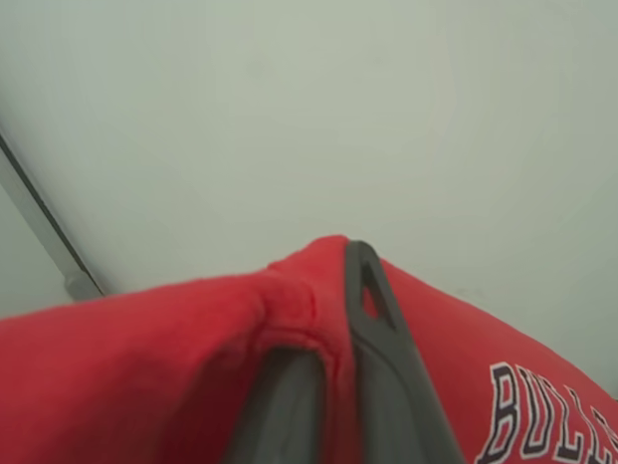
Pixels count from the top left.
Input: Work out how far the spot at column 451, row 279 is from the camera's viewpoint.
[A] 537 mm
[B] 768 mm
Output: A
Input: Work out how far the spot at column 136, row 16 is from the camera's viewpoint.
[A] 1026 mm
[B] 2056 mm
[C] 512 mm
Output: C
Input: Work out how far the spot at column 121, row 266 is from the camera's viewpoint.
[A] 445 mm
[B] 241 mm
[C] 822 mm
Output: C
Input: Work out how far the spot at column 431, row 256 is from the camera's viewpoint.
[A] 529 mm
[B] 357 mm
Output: A
